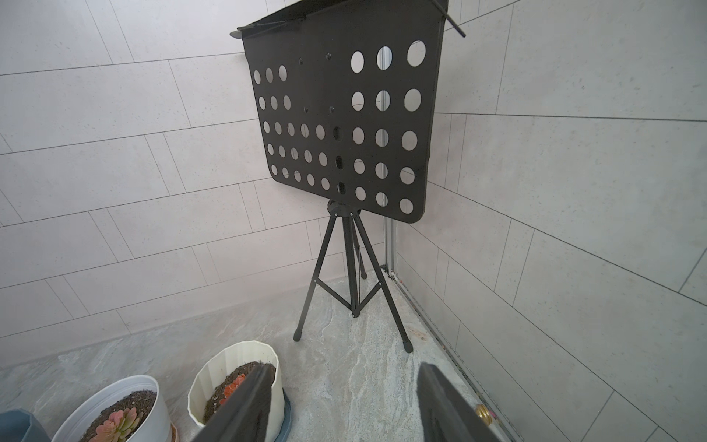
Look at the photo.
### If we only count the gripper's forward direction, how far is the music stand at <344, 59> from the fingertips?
13.7 inches

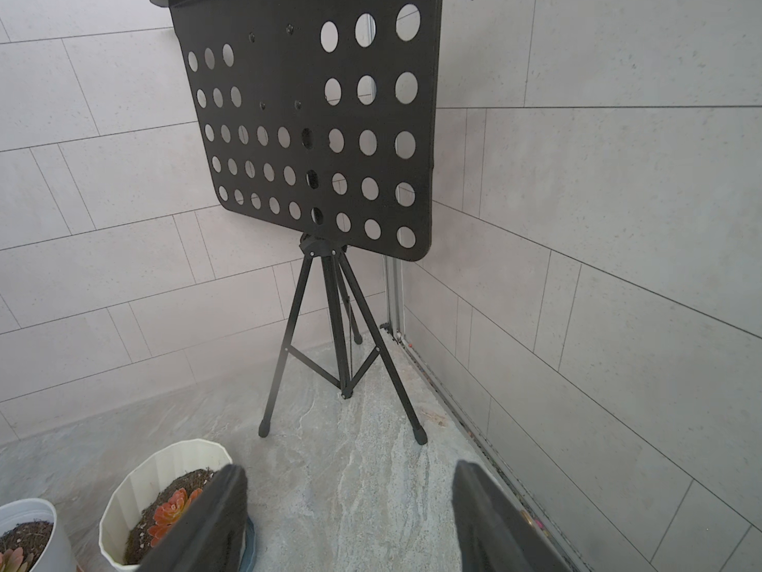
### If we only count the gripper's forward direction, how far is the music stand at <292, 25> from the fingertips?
14.3 inches

